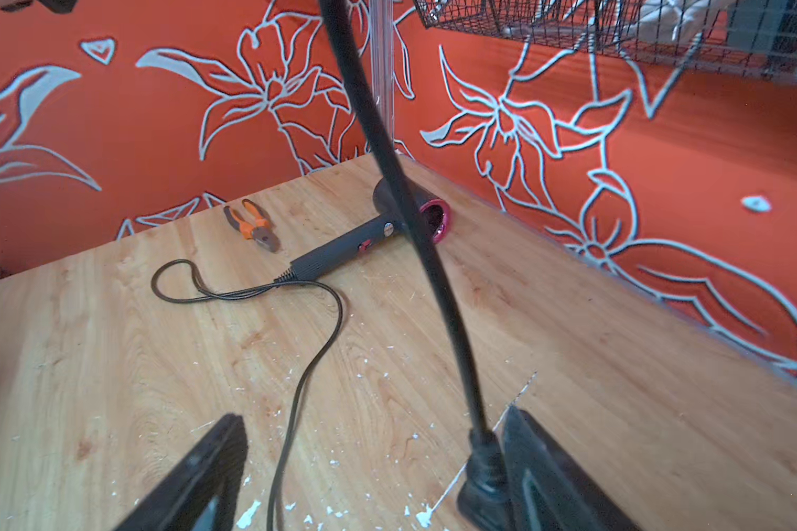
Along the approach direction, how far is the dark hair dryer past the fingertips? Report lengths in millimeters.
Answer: Something like 354 mm.
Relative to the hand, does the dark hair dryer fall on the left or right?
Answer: Left, judging by the image.
